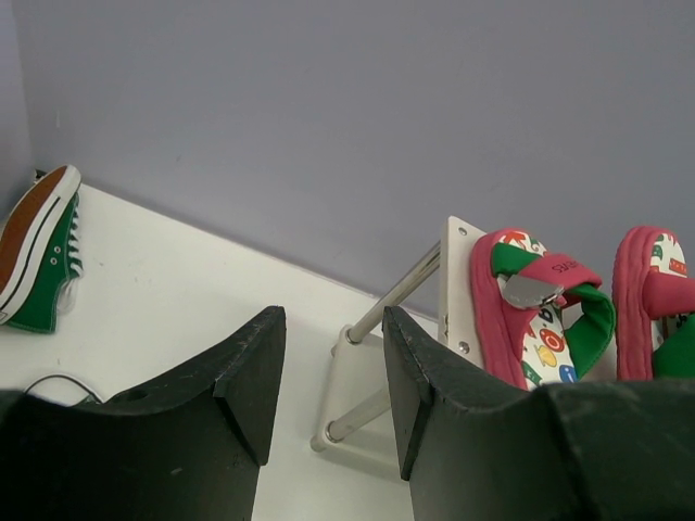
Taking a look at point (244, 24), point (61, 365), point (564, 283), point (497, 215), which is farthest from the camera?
point (497, 215)

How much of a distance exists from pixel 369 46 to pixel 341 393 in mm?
466

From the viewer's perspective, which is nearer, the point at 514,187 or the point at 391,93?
the point at 391,93

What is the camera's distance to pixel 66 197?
60.0 centimetres

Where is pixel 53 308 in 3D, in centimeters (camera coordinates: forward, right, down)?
(54.8, -38.7, 5.5)

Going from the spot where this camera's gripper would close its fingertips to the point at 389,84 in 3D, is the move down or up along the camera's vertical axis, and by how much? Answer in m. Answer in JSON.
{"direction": "up", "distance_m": 0.246}

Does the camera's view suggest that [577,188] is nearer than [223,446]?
No

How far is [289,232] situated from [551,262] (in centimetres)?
46.4

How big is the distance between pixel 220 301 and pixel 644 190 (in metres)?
0.665

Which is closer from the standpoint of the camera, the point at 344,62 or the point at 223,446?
the point at 223,446

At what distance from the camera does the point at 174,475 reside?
61 millimetres

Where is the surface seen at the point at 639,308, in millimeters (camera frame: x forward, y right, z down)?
(397, 272, 40)

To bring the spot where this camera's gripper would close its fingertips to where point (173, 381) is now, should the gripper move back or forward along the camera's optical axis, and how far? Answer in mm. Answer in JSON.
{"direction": "back", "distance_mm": 68}

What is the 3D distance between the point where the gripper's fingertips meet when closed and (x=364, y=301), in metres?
0.686

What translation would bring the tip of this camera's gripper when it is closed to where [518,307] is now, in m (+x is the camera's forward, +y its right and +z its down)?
(0.214, 0.150, 0.019)

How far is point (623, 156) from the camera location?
1.887 feet

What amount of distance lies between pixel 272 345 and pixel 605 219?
2.251 feet

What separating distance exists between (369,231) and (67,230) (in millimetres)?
452

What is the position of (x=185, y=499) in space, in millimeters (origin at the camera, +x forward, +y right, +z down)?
(67, -26, 37)

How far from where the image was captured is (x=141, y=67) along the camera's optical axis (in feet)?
1.800

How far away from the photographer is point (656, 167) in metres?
0.582

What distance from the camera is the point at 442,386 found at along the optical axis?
3.02 inches

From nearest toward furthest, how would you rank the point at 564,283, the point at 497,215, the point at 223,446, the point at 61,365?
the point at 223,446 → the point at 564,283 → the point at 61,365 → the point at 497,215

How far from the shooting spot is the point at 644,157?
574 mm

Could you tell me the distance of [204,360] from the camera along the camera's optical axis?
0.095 metres

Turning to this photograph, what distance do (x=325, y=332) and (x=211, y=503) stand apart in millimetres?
678

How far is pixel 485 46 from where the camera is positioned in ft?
1.604
